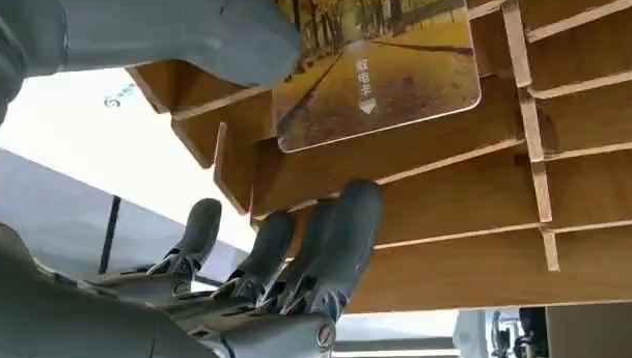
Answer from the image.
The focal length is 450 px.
In the real scene, point [402, 35] and point [346, 19] are separated by 0.7 in, point to point.
The distance from the camera to point [402, 35] is 4.6 in.
Relative to the camera, point [526, 279] sits at a depth of 6.6 in.
The depth of point [346, 19] is 4.9 in.
Point [330, 98] lies at roughly 4.9 in from the camera.
From where the picture was taken, point [384, 191] is about 7.1 in away.
Point [526, 279] and point [406, 8] sit about 4.4 in from each other.
Point [384, 191] lies at a distance from point [309, 125] of about 2.6 in.
